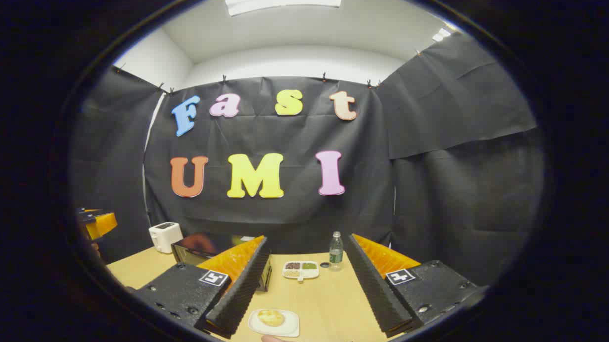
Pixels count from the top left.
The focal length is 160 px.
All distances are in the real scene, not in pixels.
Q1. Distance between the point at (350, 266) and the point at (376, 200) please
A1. 51.3 centimetres

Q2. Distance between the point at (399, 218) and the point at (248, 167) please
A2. 102.3 centimetres

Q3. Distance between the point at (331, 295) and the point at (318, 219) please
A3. 54.9 centimetres

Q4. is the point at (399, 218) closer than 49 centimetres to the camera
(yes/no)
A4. no

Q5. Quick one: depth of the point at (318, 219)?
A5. 91.6 centimetres

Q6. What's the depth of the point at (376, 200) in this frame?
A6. 93.3 centimetres

